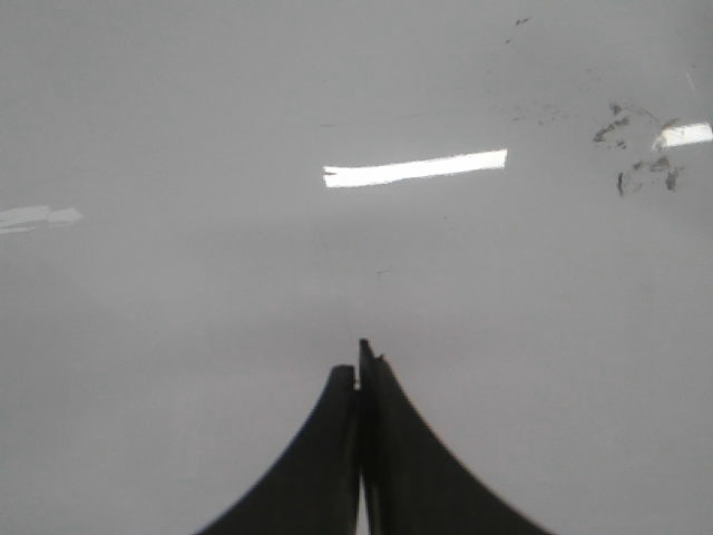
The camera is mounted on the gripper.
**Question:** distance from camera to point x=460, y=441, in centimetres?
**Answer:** I'd estimate 37.0 centimetres.

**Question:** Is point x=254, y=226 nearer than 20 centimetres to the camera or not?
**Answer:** Nope.

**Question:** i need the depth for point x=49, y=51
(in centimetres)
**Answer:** 35.7 centimetres from the camera.

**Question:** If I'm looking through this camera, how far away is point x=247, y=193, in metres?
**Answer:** 0.359 metres from the camera.

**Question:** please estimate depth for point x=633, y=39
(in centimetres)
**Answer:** Approximately 34.0 centimetres.

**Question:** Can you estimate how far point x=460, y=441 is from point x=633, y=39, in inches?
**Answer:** Looks like 10.9 inches.

